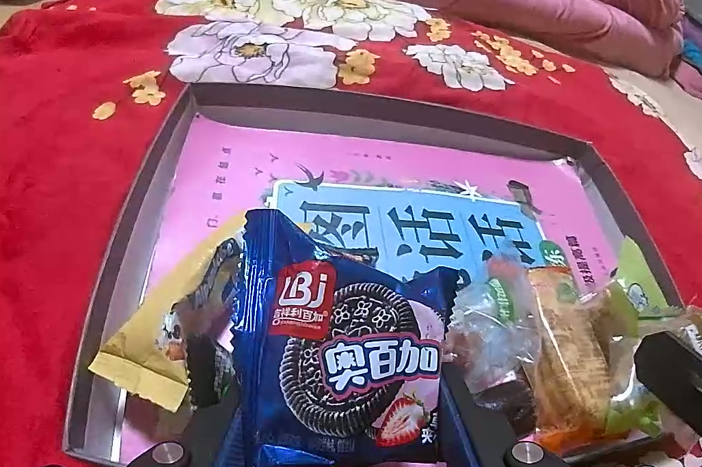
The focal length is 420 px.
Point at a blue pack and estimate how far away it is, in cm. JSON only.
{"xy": [335, 345], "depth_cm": 9.9}
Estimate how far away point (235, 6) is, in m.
0.38
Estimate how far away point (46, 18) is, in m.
0.30
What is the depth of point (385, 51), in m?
0.33
